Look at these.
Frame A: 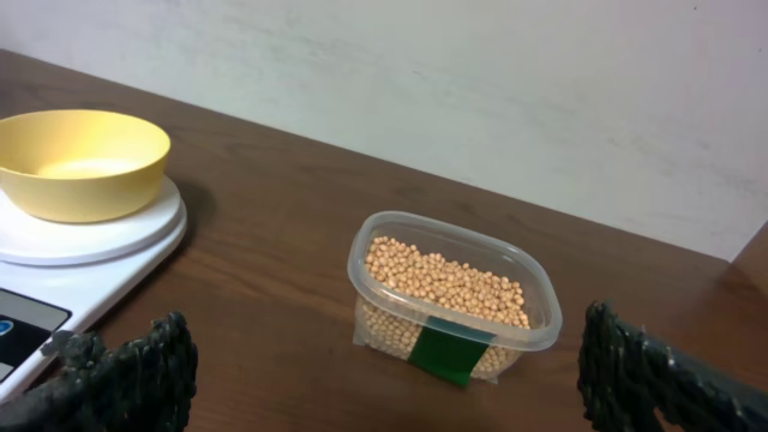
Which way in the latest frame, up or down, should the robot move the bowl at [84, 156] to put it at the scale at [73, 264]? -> down
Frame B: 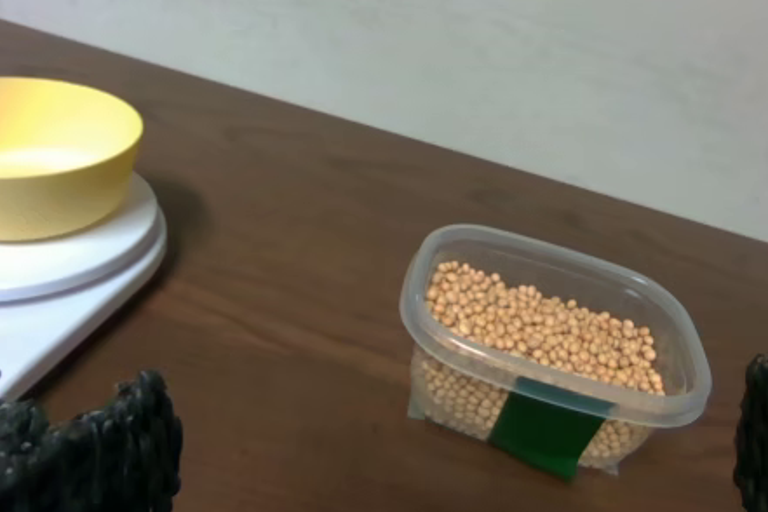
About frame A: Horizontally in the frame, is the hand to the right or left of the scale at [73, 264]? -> right
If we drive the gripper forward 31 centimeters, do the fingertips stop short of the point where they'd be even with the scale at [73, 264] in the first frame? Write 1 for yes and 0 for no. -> 0
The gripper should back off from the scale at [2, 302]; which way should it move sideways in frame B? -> right
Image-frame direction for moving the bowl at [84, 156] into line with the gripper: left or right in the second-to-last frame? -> right
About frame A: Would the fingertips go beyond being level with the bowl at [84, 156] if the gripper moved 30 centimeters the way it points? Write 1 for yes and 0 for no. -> 1
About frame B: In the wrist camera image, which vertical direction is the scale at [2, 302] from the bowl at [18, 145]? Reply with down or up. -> down
